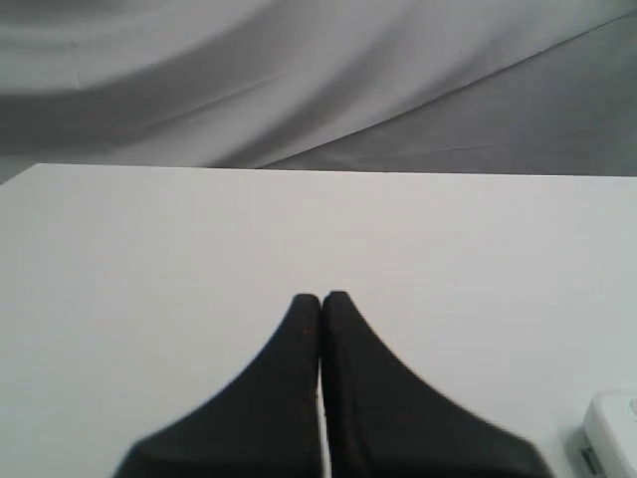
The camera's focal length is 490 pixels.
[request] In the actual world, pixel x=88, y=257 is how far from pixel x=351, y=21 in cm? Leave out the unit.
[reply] 80.5
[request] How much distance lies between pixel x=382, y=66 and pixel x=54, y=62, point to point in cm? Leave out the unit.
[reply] 74.0
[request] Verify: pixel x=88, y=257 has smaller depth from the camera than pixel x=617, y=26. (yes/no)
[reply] Yes.
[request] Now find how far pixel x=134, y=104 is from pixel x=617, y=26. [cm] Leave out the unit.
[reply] 112.3
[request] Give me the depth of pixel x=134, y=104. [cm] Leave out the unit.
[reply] 116.0
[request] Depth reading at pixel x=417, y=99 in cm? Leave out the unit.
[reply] 118.2
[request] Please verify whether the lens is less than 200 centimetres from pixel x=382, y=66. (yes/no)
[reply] Yes.
